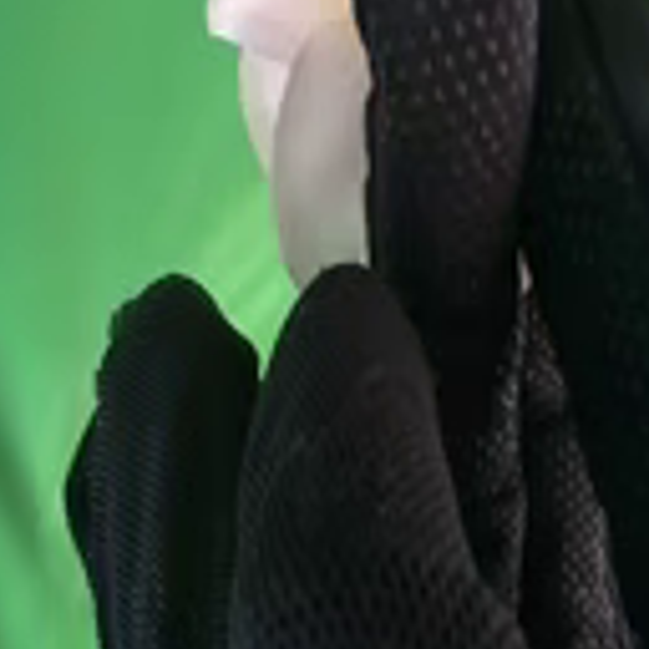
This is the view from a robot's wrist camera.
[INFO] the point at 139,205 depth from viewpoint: 112 centimetres
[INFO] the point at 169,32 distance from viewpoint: 109 centimetres
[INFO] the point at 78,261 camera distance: 113 centimetres
